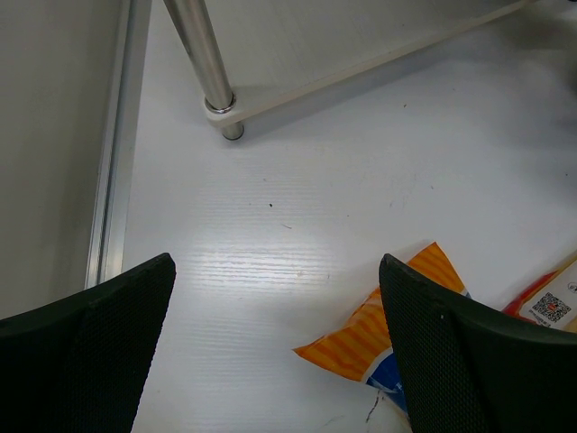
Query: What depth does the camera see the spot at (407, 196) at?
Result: 383 millimetres.
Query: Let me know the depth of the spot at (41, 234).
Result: 379 millimetres.
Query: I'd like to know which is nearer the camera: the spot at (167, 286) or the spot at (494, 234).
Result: The spot at (167, 286).
